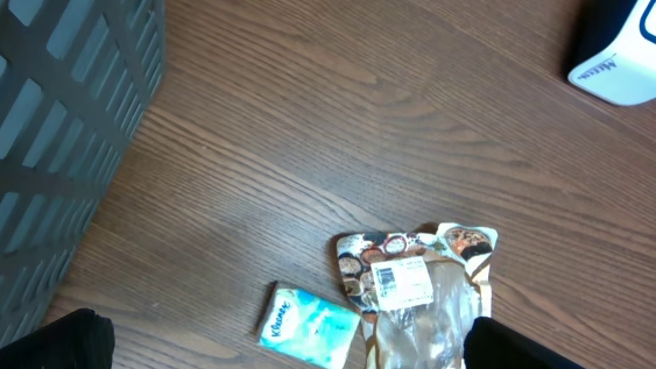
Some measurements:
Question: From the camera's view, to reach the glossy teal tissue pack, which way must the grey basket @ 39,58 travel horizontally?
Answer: right

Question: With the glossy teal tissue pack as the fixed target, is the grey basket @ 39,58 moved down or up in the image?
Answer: down

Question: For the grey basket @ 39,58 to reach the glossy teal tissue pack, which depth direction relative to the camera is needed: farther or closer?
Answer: farther

